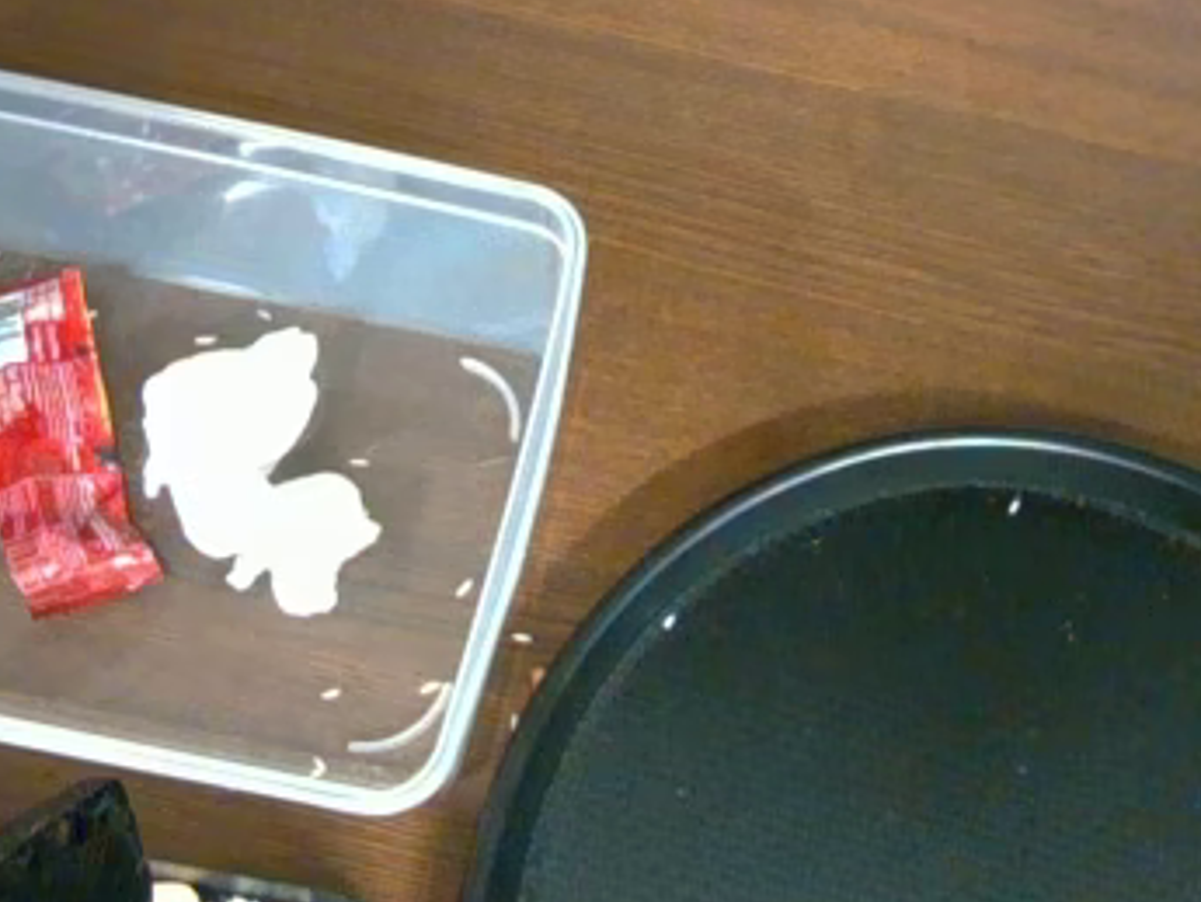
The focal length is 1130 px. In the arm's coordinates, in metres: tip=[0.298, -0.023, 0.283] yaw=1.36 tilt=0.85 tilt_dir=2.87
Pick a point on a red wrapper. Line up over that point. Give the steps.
Red wrapper: pixel (22, 381)
Spot straight below the gripper: (630, 886)
Error right in the image: about -0.217 m
Error up in the image: about 0.160 m
Image right, in the arm's axes = (cos(yaw), sin(yaw)) = (cos(1.36), sin(1.36)) = (0.209, 0.978)
Image up, in the arm's axes = (-sin(yaw), cos(yaw)) = (-0.978, 0.209)
Move = error right * image right + error up * image up = -0.217 * (0.209, 0.978) + 0.160 * (-0.978, 0.209) = (-0.202, -0.179) m
New position = tip + move = (0.298, -0.023) + (-0.202, -0.179) = (0.096, -0.202) m
Distance to move = sqrt((-0.202)^2 + (-0.179)^2) = 0.270 m
Already lined up (within 0.02 m)? 0.270 >= 0.02, so no
